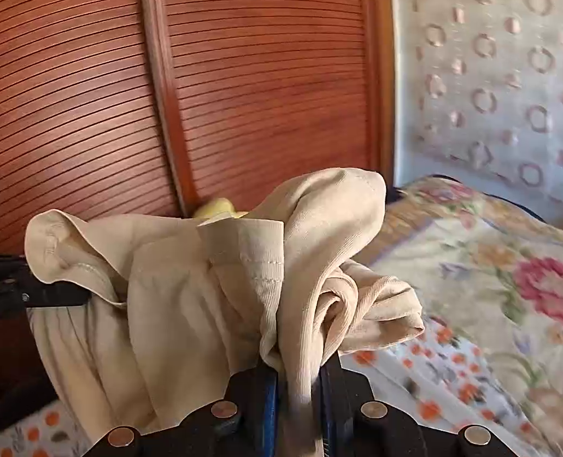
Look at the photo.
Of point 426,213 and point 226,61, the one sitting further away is point 426,213.
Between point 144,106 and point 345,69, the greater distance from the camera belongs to point 345,69.
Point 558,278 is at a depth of 29.4 inches.
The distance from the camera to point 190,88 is 28.6 inches.
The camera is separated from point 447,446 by 2.6 inches.
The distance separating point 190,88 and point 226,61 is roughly 4.4 inches.
